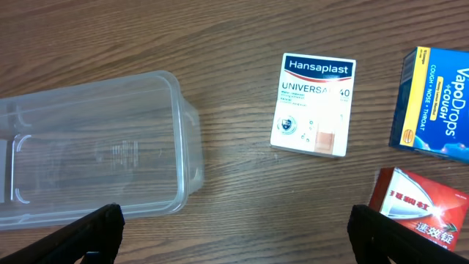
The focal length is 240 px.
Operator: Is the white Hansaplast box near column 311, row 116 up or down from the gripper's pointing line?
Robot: Go down.
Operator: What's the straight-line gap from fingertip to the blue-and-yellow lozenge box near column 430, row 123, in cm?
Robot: Approximately 25.7 centimetres.
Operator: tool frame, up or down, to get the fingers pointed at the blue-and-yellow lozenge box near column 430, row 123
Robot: Shift down.
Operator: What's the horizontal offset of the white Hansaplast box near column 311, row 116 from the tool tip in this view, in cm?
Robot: Estimate: 8.5 centimetres right.
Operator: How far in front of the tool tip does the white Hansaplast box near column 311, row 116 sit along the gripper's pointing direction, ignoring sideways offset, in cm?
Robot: Roughly 16.9 centimetres ahead of the tips.
